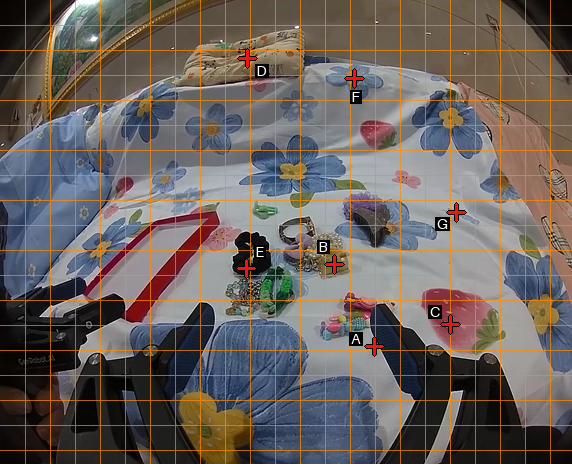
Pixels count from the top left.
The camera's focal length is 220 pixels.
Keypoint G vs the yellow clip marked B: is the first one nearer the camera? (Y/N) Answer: N.
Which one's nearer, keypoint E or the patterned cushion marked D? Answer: Keypoint E.
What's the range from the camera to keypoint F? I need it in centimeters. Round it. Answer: 53 cm.
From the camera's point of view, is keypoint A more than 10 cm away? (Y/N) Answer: Y.
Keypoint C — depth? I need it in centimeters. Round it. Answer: 18 cm.
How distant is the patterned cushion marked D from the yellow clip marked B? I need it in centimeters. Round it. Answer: 72 cm.
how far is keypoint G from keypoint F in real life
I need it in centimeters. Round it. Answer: 50 cm.
